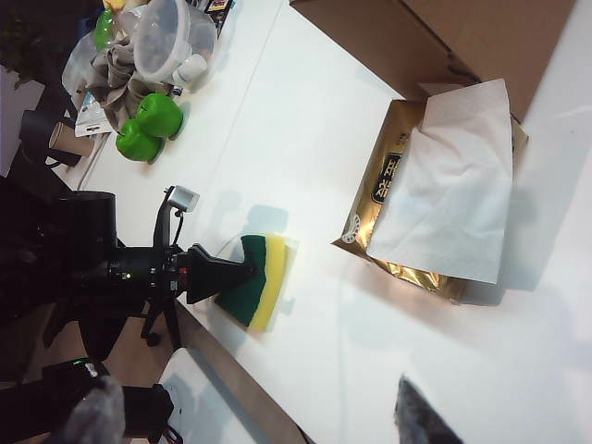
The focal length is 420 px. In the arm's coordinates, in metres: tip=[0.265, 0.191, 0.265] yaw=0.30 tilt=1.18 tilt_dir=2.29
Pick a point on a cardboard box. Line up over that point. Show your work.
Cardboard box: at (413, 42)
Going straight down, the gripper lands at: (573, 417)
Offset right in the image ~ -0.006 m
Offset up in the image ~ 0.205 m
Image right, in the arm's axes = (cos(yaw), sin(yaw)) = (cos(0.30), sin(0.30)) = (0.955, 0.296)
Image up, in the arm's axes = (-sin(yaw), cos(yaw)) = (-0.296, 0.955)
Move = offset right * image right + offset up * image up = -0.006 * (0.955, 0.296) + 0.205 * (-0.296, 0.955) = (-0.066, 0.194) m
Goal = tip + move = (0.265, 0.191) + (-0.066, 0.194) = (0.199, 0.385) m
Distance to move = sqrt((-0.066)**2 + 0.194**2) = 0.205 m
Lined up before moving (within 0.02 m)? 0.205 >= 0.02, so no
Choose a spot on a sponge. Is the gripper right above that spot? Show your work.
Sponge: at (250, 302)
Going straight down, the gripper lands at: (573, 417)
Offset right in the image ~ -0.306 m
Offset up in the image ~ 0.120 m
Image right, in the arm's axes = (cos(yaw), sin(yaw)) = (cos(0.30), sin(0.30)) = (0.955, 0.296)
Image up, in the arm's axes = (-sin(yaw), cos(yaw)) = (-0.296, 0.955)
Move = offset right * image right + offset up * image up = -0.306 * (0.955, 0.296) + 0.120 * (-0.296, 0.955) = (-0.328, 0.024) m
Goal = tip + move = (0.265, 0.191) + (-0.328, 0.024) = (-0.063, 0.215) m
Distance to move = sqrt((-0.328)**2 + 0.024**2) = 0.329 m
Lined up (within 0.02 m)? 0.329 >= 0.02, so no
